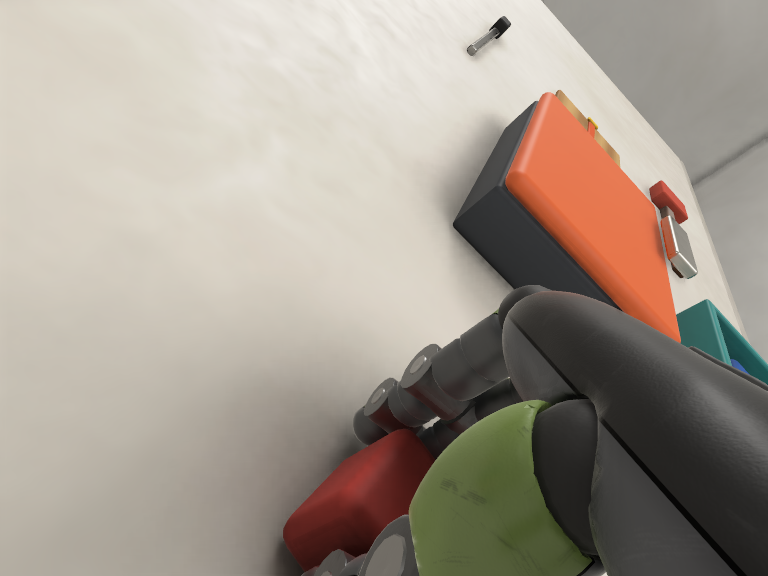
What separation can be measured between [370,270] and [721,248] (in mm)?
1711

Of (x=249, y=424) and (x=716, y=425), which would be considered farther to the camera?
(x=249, y=424)

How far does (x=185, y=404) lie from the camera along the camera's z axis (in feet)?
0.52

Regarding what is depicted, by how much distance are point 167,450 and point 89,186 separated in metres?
0.09

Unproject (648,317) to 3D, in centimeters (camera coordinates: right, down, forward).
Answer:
(15.7, 1.7, 31.8)

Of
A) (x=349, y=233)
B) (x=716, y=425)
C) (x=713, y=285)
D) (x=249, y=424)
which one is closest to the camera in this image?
(x=716, y=425)

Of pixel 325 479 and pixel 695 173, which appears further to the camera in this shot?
pixel 695 173

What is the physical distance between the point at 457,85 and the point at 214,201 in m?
0.34

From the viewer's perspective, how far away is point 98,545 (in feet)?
0.42

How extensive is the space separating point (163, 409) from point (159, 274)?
0.05 m

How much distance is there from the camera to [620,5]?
6.094 ft

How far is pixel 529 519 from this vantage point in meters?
0.08

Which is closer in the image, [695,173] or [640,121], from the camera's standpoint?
[640,121]

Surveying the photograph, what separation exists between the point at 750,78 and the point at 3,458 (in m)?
2.31

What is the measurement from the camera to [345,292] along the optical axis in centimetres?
23.3

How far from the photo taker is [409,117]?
0.38 m

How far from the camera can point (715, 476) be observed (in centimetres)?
6.2

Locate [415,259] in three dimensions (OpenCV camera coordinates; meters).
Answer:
(0.017, -0.015, 0.284)

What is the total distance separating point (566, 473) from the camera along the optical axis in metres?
0.08

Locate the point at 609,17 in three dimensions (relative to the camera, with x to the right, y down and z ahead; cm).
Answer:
(79.2, -95.0, 188.6)

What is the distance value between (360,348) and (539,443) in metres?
0.14

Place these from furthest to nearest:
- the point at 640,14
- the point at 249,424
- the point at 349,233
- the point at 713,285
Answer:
the point at 640,14 > the point at 713,285 > the point at 349,233 > the point at 249,424

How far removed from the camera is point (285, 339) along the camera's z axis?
0.20 metres
